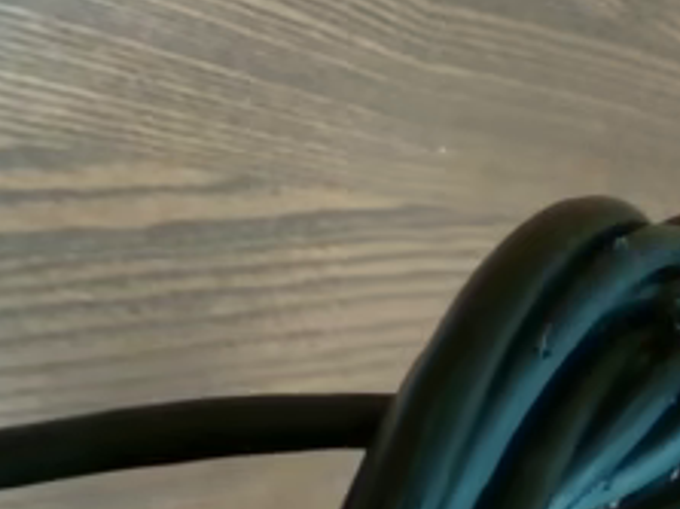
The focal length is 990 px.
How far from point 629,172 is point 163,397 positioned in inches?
9.85

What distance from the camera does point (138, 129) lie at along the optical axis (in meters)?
0.291

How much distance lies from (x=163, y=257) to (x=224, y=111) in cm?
4.9

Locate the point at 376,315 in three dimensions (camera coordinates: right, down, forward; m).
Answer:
(0.014, 0.024, 0.385)

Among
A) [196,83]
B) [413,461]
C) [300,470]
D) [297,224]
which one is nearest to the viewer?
[413,461]

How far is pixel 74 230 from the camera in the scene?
287 millimetres

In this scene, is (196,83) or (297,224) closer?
(196,83)

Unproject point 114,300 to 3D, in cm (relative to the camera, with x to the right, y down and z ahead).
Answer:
(-6.9, 1.4, 30.4)

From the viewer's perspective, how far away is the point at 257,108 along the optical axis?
0.316 meters

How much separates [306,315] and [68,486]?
0.101 meters

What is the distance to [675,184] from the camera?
49.6 cm

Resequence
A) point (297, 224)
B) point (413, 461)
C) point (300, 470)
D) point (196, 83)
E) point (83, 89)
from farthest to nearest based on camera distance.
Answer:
point (300, 470), point (297, 224), point (196, 83), point (83, 89), point (413, 461)

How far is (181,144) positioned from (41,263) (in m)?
0.055

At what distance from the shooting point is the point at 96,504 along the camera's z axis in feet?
1.066

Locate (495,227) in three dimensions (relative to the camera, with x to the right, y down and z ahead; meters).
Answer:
(0.065, -0.011, 0.414)

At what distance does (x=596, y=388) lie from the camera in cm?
9.3

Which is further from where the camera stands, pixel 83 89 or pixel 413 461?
pixel 83 89

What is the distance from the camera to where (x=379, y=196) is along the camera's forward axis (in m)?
0.365

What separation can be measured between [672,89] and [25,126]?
0.312 metres

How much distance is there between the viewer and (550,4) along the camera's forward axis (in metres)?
0.390

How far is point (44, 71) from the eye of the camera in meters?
0.267

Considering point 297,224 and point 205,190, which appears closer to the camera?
point 205,190

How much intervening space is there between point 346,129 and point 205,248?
0.212ft
